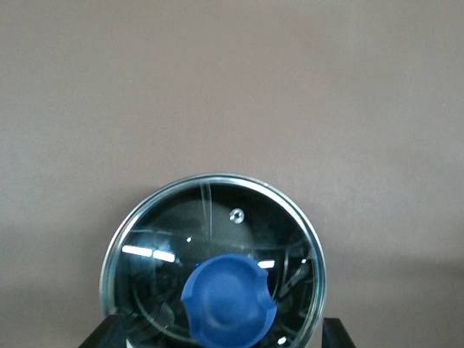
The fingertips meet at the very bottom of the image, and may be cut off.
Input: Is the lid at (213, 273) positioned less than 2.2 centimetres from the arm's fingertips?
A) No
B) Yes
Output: A
